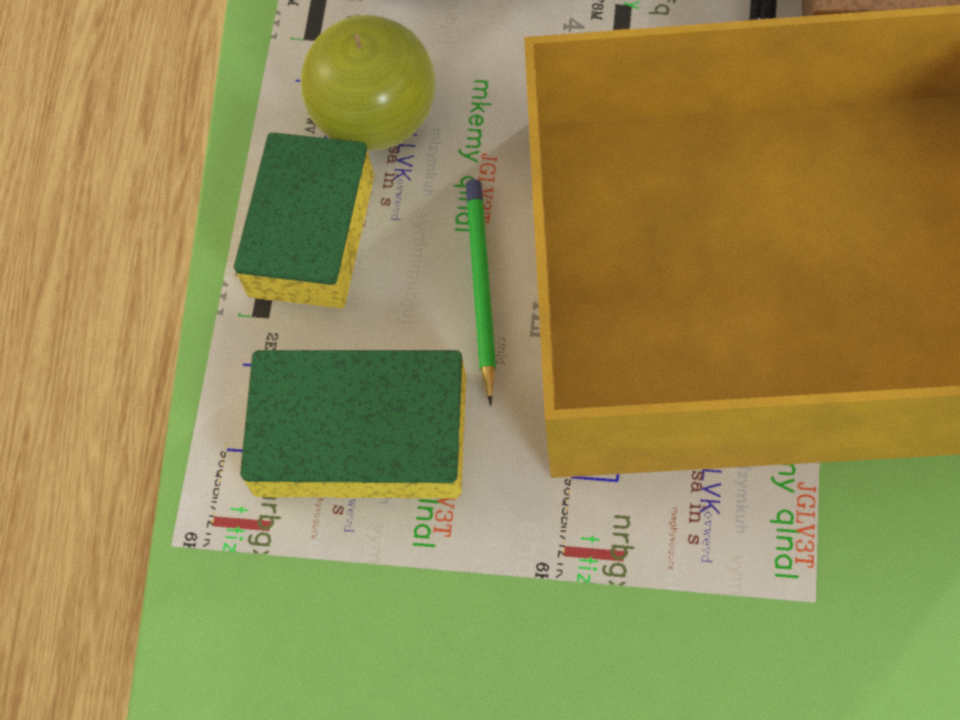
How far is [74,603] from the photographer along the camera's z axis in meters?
1.628

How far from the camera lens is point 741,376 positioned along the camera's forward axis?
0.857 metres

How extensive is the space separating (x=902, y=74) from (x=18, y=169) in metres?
1.237

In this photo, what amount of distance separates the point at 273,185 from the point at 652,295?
223mm

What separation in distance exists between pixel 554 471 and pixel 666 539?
0.069 metres

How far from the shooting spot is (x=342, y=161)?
89.2 centimetres

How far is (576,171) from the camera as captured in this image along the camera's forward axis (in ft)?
3.008

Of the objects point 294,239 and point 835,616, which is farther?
point 294,239

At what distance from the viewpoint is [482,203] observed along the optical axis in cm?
90.9

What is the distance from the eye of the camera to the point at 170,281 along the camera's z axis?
1773 mm

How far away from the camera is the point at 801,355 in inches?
33.83

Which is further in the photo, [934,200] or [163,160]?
[163,160]

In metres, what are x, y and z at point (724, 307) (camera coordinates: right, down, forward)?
(0.136, -0.029, 0.875)

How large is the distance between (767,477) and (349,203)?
276 mm

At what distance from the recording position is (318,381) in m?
0.843

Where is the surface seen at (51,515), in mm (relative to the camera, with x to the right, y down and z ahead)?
(-457, 166, 1669)

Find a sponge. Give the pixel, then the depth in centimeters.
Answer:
[305, 220], 87.8 centimeters

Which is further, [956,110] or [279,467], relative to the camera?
[956,110]
